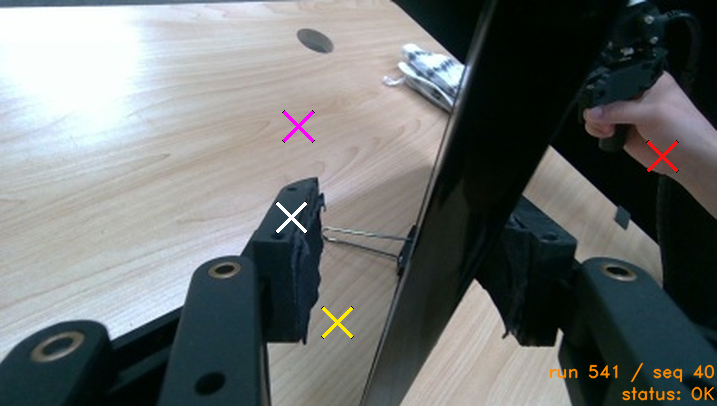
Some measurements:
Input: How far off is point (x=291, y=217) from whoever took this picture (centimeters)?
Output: 8.7
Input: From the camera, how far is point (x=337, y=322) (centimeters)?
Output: 26.1
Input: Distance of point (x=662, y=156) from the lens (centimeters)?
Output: 37.3
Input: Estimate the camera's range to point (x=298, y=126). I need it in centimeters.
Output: 36.1
